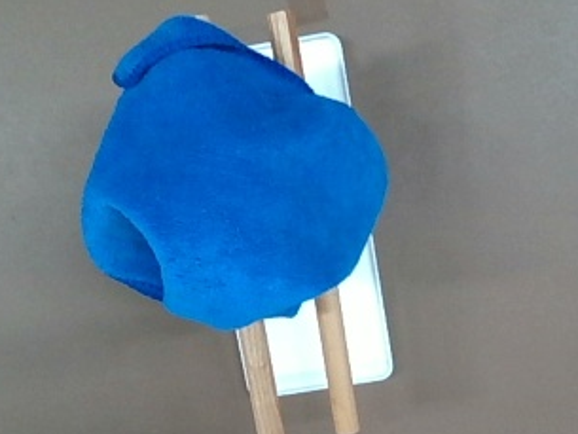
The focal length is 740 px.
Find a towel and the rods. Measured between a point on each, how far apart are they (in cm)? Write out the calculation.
Towel: pixel (232, 211), depth: about 33.6 cm
Rods: pixel (338, 379), depth: about 42.7 cm
Offset across the image: about 9.9 cm
Depth offset = 42.7 - 33.6 = 9.1 cm
Straight-line distance = sqrt(offset across the image^2 + depth offset^2) = sqrt(9.9^2 + 9.1^2) = 13.4 cm
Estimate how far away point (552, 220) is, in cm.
50.8
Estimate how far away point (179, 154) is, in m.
0.333
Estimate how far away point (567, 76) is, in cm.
49.1
